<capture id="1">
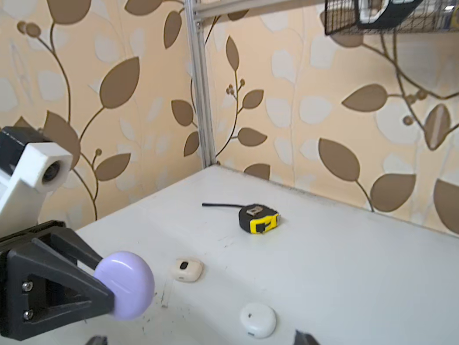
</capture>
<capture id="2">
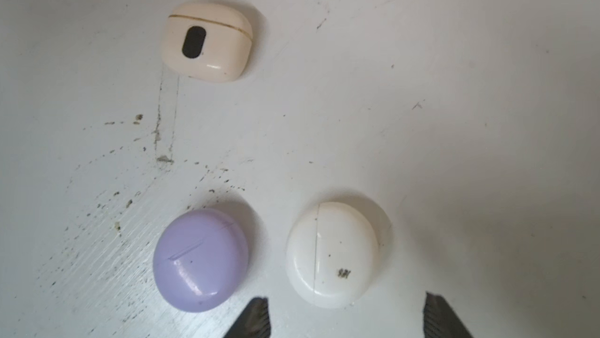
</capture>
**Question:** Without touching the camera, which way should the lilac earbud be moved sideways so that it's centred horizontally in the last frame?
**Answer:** right

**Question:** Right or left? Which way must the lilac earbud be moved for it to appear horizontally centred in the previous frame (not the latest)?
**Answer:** right

